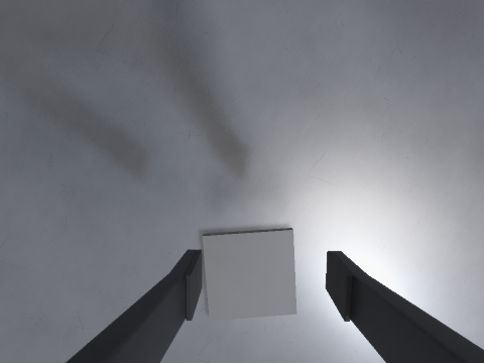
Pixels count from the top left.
In this image, how far are the gripper's fingertips from the tile? Give it in mm. Digits only.
74
For pixel (x=13, y=318), give the up-or-down offset from the gripper's boresight in the wrist image. Give it in mm. Digits only. Positive means up.
-69
I need to center on pixel (x=13, y=318). Shift left or right?
left
my fingertips and pixel (x=266, y=230), less than 30 mm apart? (Y/N)
N
Am I, at my fingertips, closer than 100 mm to pixel (x=203, y=25)? (Y/N)
N
How much does the wrist need to advance for the fingertips to be even with pixel (x=13, y=318)? Give it in mm. Digits only.
66
